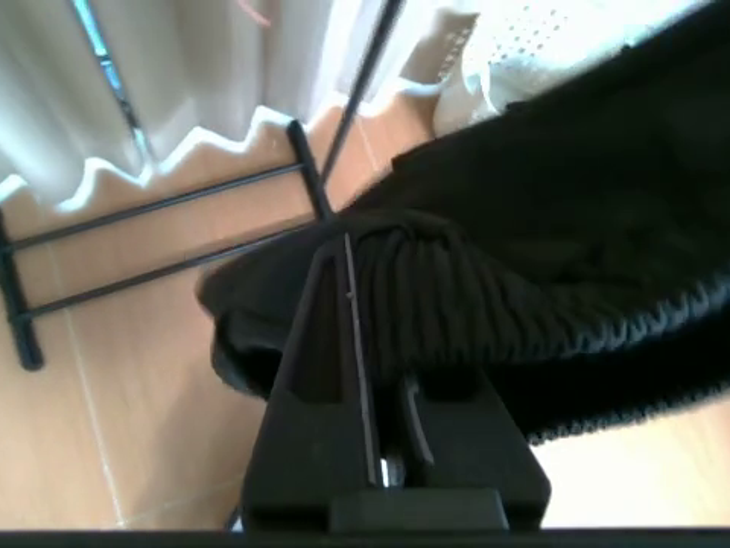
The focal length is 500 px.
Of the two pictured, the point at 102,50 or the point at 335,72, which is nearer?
the point at 102,50

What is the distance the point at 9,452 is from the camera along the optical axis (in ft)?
3.322

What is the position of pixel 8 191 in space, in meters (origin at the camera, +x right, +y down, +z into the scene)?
(-0.846, -0.197, 1.113)

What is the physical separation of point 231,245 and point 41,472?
2.138ft

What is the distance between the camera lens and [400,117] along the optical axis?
1415 millimetres

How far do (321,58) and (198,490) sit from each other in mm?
978

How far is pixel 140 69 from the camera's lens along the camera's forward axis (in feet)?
2.754

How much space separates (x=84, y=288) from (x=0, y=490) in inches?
18.13

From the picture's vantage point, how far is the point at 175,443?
1.102 m

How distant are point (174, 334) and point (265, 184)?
44.0cm

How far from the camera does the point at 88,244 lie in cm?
114.5

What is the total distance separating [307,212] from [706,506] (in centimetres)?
129.4

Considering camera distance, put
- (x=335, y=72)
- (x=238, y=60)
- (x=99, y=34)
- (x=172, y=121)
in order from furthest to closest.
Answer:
(x=335, y=72) > (x=172, y=121) > (x=238, y=60) > (x=99, y=34)

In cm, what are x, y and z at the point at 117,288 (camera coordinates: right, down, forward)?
(-58.5, 3.4, 113.4)

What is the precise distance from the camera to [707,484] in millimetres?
1380

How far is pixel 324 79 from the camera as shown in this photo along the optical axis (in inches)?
46.41

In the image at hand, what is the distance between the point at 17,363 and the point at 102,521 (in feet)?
1.303

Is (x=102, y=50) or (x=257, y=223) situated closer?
(x=102, y=50)

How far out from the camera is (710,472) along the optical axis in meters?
1.390

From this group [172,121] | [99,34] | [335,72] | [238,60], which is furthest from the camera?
[335,72]

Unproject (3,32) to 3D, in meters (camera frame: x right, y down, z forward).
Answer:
(-0.551, -0.368, 0.714)

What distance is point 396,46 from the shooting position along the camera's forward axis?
112.4 centimetres

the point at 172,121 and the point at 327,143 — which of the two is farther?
the point at 327,143
